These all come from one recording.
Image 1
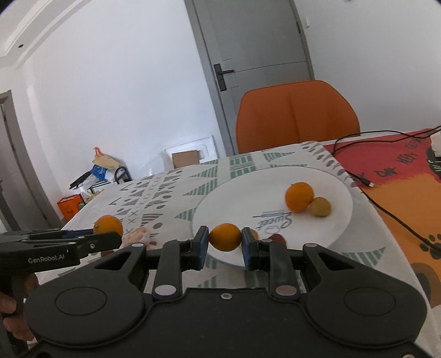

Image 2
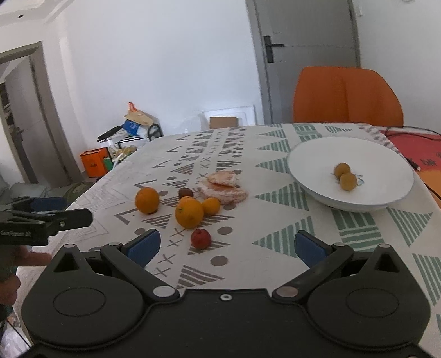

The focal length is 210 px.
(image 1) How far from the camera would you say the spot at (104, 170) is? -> 1.69 m.
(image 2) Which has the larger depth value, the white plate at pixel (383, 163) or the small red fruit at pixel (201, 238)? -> The white plate.
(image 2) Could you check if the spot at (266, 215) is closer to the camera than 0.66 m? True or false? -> True.
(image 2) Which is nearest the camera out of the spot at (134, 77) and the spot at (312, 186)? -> The spot at (312, 186).
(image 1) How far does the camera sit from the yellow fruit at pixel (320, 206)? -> 0.23 m.
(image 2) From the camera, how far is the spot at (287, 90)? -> 1.54 m.
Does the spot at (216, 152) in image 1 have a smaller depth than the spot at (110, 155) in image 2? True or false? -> True.
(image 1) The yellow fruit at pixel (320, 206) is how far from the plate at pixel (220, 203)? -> 0.14 m.
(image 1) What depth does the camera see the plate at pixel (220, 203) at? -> 0.30 m.
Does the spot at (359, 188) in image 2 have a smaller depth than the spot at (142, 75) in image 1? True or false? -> True.
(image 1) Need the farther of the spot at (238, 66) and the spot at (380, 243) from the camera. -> The spot at (238, 66).
